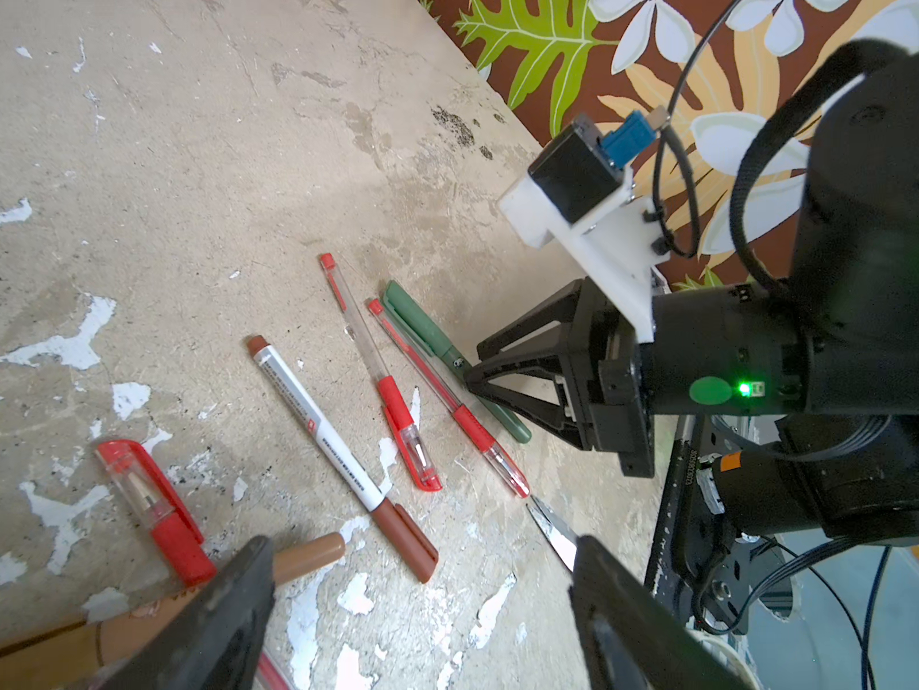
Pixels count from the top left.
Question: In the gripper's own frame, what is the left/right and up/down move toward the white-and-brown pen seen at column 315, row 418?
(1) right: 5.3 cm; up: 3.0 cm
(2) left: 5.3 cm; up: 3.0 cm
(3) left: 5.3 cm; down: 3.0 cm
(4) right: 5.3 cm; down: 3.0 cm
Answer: 3

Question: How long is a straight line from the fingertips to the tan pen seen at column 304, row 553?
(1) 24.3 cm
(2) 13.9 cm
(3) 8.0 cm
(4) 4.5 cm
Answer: 3

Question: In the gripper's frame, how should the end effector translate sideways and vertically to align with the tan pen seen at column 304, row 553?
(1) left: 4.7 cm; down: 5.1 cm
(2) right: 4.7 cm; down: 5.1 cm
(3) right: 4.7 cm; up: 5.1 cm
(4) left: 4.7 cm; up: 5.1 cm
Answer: 1

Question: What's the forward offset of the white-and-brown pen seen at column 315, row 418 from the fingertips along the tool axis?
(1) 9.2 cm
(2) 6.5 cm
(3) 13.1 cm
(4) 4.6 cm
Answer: 1

